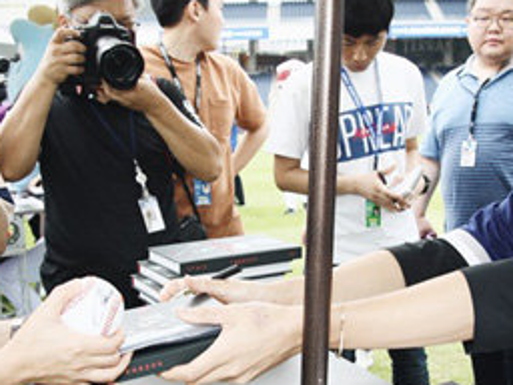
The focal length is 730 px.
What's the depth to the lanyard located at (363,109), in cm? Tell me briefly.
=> About 201 centimeters.
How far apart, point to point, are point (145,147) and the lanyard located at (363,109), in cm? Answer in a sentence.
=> My estimate is 74 centimeters.
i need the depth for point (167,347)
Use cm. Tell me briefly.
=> About 85 centimeters from the camera.
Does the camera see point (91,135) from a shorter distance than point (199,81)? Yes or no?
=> yes
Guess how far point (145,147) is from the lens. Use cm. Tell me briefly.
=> 150 centimeters, roughly.
